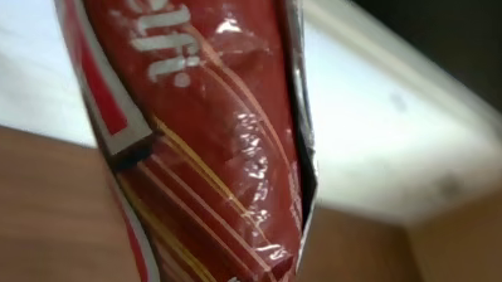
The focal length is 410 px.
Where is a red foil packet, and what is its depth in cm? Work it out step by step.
Location: (200, 116)
Edges: (95, 132), (308, 114)
Span in pixels = sqrt((308 - 95)^2 + (132 - 114)^2) = 214 px
True span: about 4.0 cm
Distance from the camera = focal length * true span / span in pixels = 410 * 4.0 / 214 = 7.7 cm
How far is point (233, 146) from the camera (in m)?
0.072
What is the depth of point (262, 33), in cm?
7.5
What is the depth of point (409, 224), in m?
1.188
